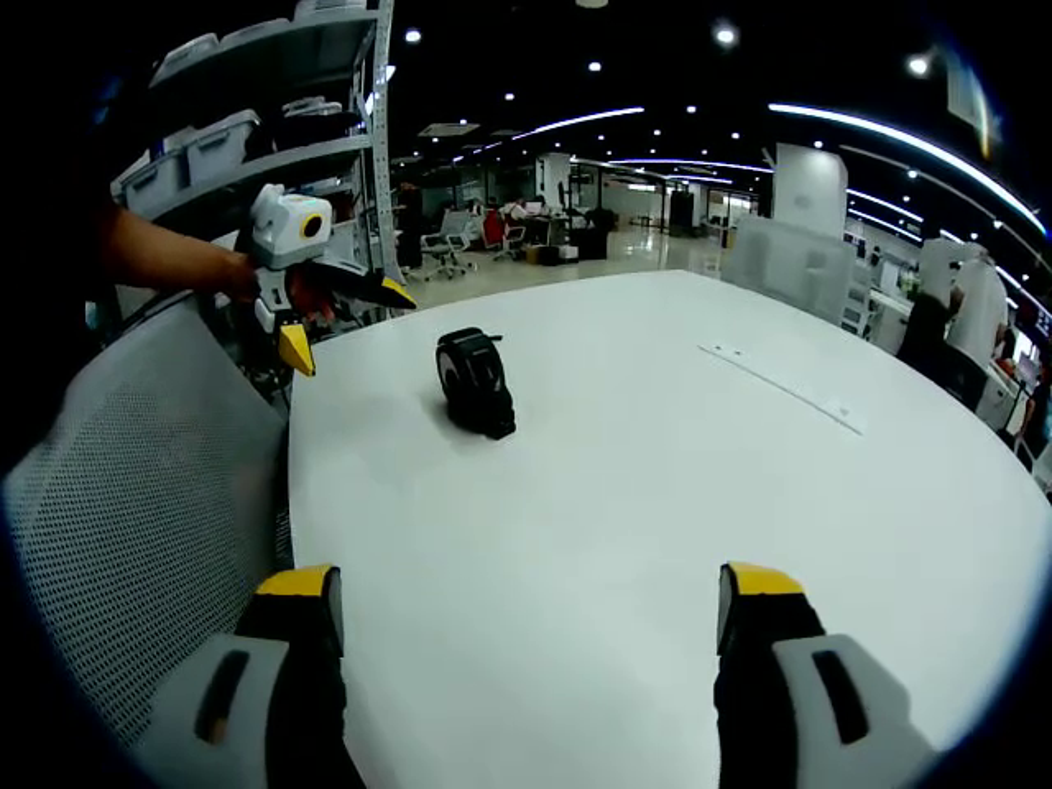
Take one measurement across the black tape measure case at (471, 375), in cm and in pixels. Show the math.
Actual size ≈ 10.3 cm
Endpoints: (460, 331), (488, 436)
Size in the image = sqrt((488 - 460)^2 + (436 - 331)^2) = 109 px
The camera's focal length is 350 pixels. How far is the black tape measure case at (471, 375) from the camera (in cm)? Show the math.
Distance = focal length * actual size / size in the image = 350 * 10.3 / 109 = 33.1 cm
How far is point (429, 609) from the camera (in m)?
0.183
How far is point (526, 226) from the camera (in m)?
4.924
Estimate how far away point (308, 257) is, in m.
0.267
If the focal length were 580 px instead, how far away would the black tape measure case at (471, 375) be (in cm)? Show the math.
Distance = focal length * actual size / size in the image = 580 * 10.3 / 109 = 54.8 cm
